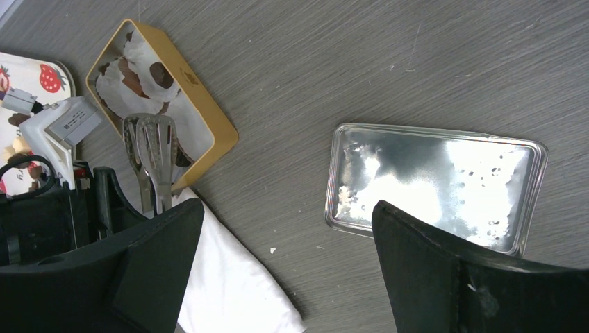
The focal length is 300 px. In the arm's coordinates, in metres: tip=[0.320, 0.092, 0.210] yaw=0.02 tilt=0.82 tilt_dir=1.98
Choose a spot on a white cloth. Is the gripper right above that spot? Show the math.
White cloth: at (236, 302)
Going straight down, the gripper lands at: (356, 164)
Offset right in the picture ≈ -0.149 m
Offset up in the picture ≈ -0.187 m
Picture right, in the arm's axes = (cos(yaw), sin(yaw)) = (cos(0.02), sin(0.02)) = (1.000, 0.020)
Picture up, in the arm's axes = (-sin(yaw), cos(yaw)) = (-0.020, 1.000)
Move = offset right · picture right + offset up · picture up = -0.149 · (1.000, 0.020) + (-0.187) · (-0.020, 1.000) = (-0.145, -0.190) m
Goal = tip + move = (0.320, 0.092) + (-0.145, -0.190) = (0.175, -0.098) m
Distance to move = √((-0.145)² + (-0.190)²) = 0.239 m
Lined up (within 0.02 m)? 0.239 ≥ 0.02, so no
